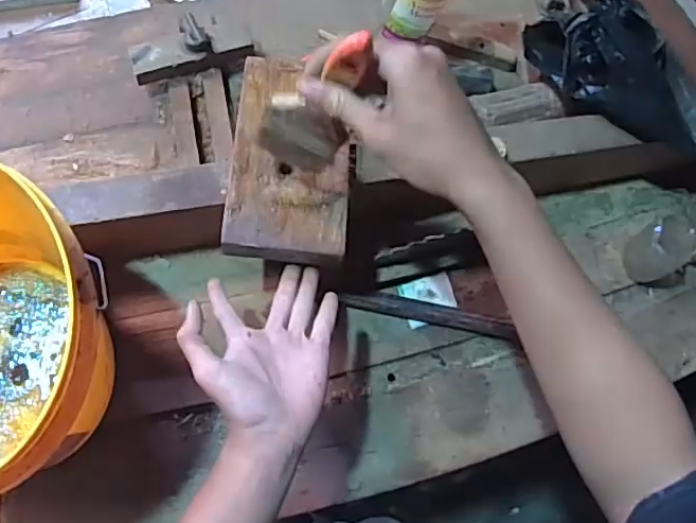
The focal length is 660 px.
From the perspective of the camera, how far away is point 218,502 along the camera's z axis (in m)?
0.432

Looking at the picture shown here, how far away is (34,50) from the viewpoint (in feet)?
2.319

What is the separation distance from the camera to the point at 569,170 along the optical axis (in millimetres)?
680

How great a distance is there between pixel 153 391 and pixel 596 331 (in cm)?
43.3

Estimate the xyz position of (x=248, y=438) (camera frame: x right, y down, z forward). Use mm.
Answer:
(-68, 128, 454)

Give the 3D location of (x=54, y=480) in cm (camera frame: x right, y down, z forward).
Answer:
(-28.2, 22.5, 57.6)

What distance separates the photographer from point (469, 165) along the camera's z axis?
1.200ft

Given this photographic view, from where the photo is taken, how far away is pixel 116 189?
22.42 inches

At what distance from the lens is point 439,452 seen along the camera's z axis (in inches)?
25.78

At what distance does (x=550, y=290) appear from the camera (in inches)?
14.55

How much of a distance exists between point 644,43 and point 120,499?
714 millimetres

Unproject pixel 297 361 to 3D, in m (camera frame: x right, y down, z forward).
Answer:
(-0.038, 0.078, 0.502)

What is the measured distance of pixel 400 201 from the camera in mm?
710

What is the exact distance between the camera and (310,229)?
555 millimetres
